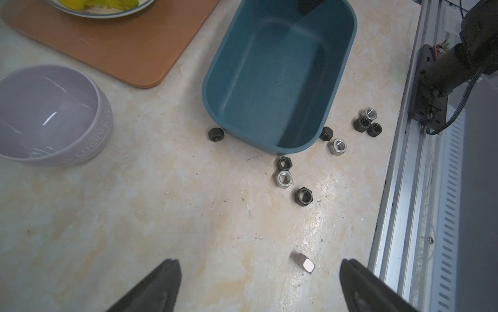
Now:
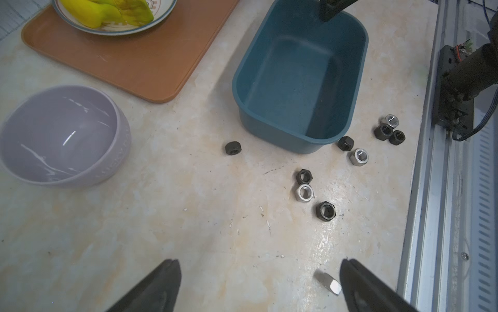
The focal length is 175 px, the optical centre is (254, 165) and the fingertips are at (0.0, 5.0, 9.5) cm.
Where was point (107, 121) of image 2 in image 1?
[89, 104]
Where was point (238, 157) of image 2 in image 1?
[221, 143]
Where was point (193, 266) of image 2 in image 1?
[174, 246]
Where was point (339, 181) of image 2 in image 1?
[318, 169]
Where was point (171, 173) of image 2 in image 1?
[154, 156]
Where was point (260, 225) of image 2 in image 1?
[240, 209]
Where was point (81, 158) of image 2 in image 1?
[61, 138]
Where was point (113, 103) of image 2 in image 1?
[96, 85]
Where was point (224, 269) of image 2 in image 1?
[204, 249]
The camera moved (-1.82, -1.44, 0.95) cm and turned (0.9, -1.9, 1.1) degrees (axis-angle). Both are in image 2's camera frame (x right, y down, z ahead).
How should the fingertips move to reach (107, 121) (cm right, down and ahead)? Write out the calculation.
Match in image 1: (89, 104)
Lens distortion: small, but non-square pixels can throw off triangulation
Depth ≈ 22.9 cm
Right of the camera ≈ -19.4 cm
Down from the camera ≈ -5.4 cm
From the fingertips = (right, down, depth) - fingertips = (-19.4, -5.4, 22.9) - (0.0, 5.0, 9.5) = (-19.4, -10.4, 13.4) cm
Between the fingers? no
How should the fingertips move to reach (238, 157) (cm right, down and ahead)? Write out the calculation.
Match in image 1: (221, 143)
Lens distortion: small
With the camera's turn undone = (221, 143) rotated by (-0.9, 1.9, -1.1) degrees = (227, 146)
Shift in x = 227 - 238 = -11 px
Pixels from centre = 227 - 254 = -27 px
Depth = (focal length · move right - pixels from centre · move ahead) / shift = (175 · (-1.82) - (-27) · 0.95) / (-11) = (-318.5 - (-25.65)) / (-11) = -292.85 / (-11) = 26.6 cm
Right of the camera = (x - centre x) · depth / focal length = (238 - 254) · 26.6 / 175 = -2.4 cm
Down from the camera = (y - centre y) · depth / focal length = (157 - 165) · 26.6 / 175 = -1.2 cm
From the fingertips = (right, down, depth) - fingertips = (-2.4, -1.2, 26.6) - (0.0, 5.0, 9.5) = (-2.4, -6.2, 17.1) cm
Between the fingers? no
